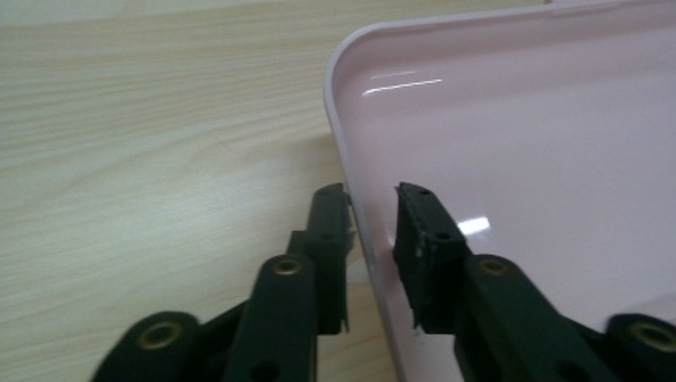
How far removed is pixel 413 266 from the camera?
8.6 centimetres

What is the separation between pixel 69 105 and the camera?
0.184m

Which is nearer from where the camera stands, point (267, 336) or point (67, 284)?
point (267, 336)

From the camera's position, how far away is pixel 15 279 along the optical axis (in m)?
0.172

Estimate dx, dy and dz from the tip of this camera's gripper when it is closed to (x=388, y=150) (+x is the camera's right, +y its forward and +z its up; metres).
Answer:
(0.015, 0.058, 0.028)

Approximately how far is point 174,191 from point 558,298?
0.669ft

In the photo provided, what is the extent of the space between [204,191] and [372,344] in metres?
0.131

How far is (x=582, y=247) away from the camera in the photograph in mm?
173

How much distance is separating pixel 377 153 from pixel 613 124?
0.135 meters

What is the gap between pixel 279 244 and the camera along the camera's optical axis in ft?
0.652

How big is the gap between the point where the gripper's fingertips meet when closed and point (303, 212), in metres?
0.095

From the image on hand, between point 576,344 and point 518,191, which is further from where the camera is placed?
point 518,191

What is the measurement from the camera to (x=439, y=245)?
0.251ft

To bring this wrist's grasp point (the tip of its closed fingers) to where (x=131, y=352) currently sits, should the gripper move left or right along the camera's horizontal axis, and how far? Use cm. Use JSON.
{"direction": "left", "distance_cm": 4.2}

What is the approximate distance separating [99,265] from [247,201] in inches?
3.25

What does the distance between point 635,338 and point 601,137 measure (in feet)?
0.556

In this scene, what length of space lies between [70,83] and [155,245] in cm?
9.9

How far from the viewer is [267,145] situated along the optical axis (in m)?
0.203

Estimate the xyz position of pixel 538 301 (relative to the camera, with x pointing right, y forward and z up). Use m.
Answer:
(0.036, 0.062, -0.020)

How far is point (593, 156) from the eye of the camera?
0.184 meters

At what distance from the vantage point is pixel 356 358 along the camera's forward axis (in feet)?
0.659

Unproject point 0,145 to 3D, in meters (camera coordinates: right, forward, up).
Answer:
(-0.173, 0.177, 0.023)

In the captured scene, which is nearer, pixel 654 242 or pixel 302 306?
pixel 302 306

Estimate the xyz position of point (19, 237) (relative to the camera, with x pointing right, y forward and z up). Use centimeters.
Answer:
(-16.2, 17.4, -2.4)

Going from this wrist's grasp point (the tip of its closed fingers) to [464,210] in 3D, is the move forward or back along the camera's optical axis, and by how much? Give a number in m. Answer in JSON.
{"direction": "forward", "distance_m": 0.055}
